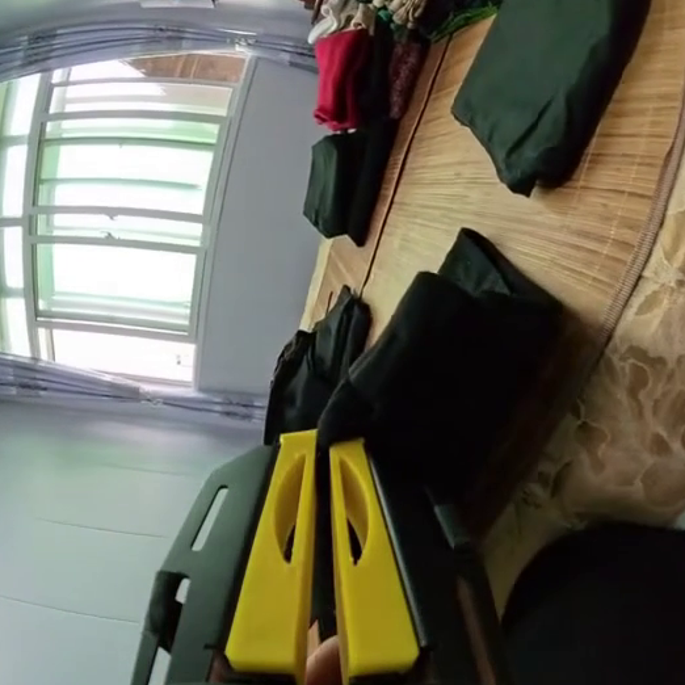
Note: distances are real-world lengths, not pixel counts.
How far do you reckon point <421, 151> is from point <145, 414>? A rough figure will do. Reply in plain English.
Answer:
About 2.7 meters.
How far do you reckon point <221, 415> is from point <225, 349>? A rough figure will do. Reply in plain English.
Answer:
About 0.5 meters.
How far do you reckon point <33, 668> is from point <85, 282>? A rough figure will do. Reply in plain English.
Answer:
About 2.6 meters.
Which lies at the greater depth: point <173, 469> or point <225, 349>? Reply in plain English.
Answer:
That would be point <225, 349>.
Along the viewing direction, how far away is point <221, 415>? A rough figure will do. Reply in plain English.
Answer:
It's 2.7 meters away.
